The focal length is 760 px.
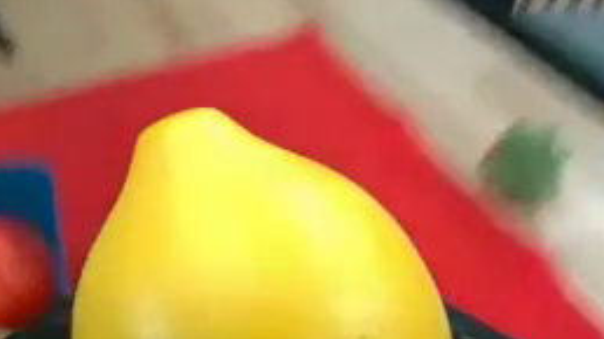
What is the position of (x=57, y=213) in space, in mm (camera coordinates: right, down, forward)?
(-93, 17, 277)

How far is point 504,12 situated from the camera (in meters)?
0.518

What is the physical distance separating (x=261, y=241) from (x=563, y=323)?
26.8 centimetres

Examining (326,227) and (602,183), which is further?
(602,183)

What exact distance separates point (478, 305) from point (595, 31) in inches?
78.78

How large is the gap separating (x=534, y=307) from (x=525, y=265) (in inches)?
0.95

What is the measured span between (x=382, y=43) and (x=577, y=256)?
0.199m

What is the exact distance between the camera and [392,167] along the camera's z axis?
398 millimetres

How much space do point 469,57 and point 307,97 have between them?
10.6cm

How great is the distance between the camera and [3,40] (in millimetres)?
269

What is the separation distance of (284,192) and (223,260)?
0.037ft

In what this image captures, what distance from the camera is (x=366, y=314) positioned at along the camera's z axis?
80mm

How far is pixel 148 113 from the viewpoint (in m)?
0.435

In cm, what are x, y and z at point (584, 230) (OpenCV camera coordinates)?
(12.5, 2.8, 36.5)

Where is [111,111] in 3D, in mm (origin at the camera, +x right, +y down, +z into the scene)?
(-113, -34, 437)

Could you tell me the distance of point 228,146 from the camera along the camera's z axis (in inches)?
3.48

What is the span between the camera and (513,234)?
360 mm

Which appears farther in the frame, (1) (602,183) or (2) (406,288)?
(1) (602,183)

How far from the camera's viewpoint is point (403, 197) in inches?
14.95

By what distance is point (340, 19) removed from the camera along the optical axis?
52.2 cm
